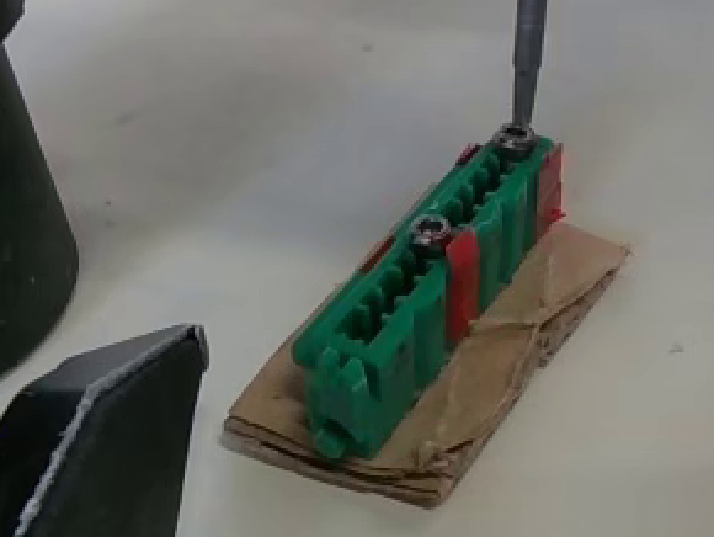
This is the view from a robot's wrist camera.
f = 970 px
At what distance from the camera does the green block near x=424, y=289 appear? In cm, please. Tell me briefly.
Somewhere near 10.8 cm.
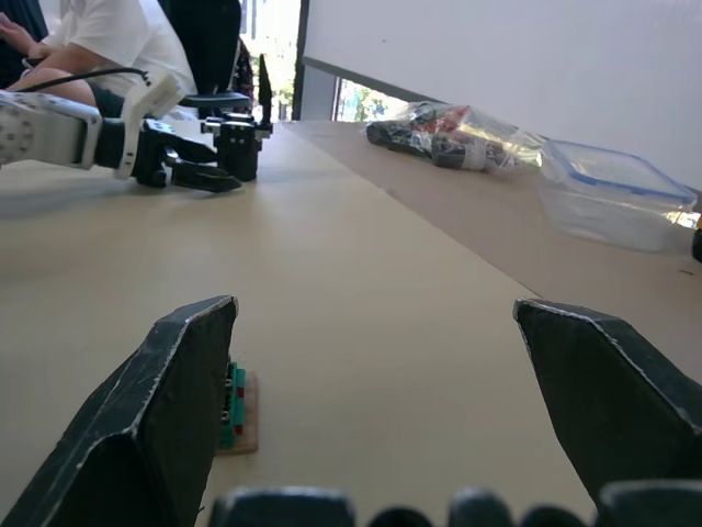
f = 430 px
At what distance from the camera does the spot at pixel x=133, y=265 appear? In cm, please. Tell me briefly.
Somewhere near 32.7 cm.
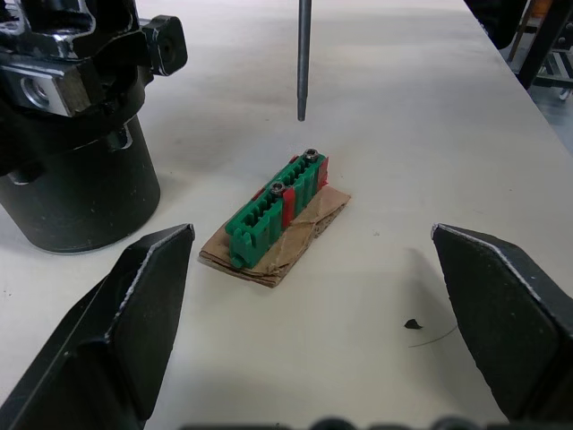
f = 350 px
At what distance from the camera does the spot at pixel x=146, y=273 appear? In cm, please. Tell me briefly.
Somewhere near 6.9 cm.
